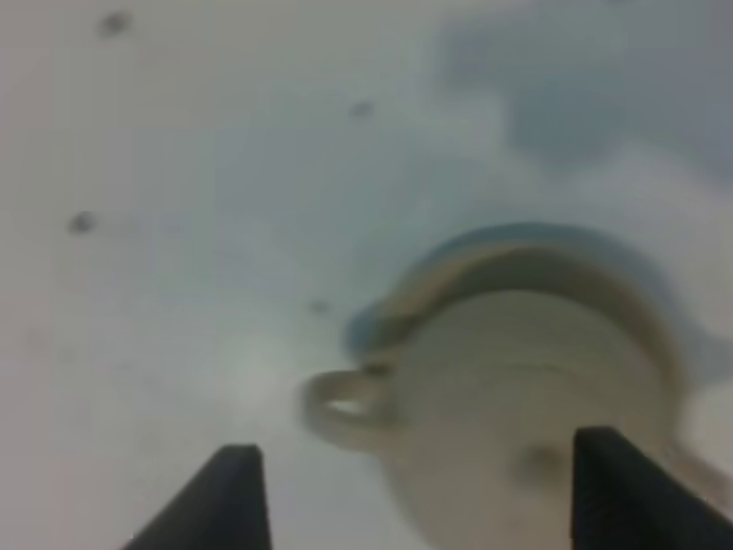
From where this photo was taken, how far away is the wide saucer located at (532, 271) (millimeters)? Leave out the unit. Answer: 258
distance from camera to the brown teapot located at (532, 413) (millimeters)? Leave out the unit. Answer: 245
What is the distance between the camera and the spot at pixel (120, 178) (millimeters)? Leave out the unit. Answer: 272
